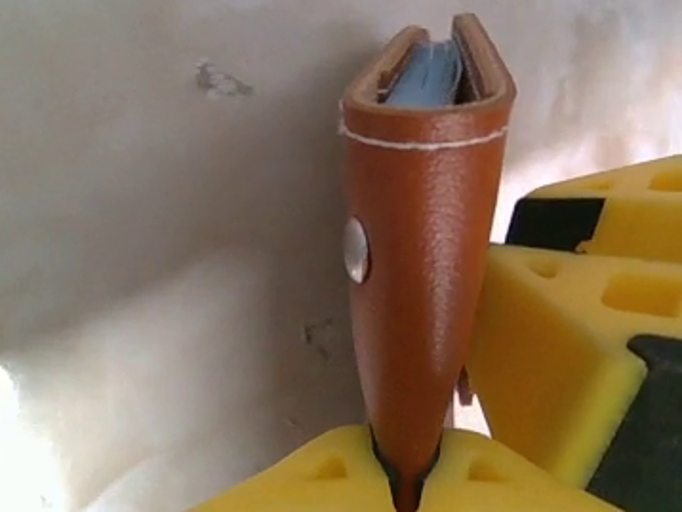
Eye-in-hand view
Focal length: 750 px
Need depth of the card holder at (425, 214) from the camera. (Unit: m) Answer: Estimated at 0.071 m.
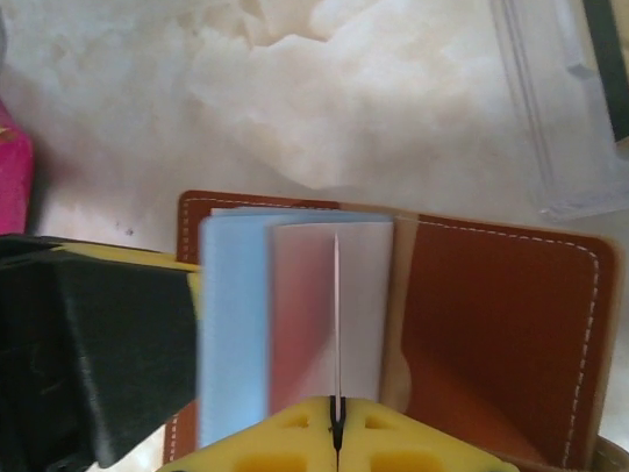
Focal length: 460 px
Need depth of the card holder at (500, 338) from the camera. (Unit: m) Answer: Estimated at 0.128 m.
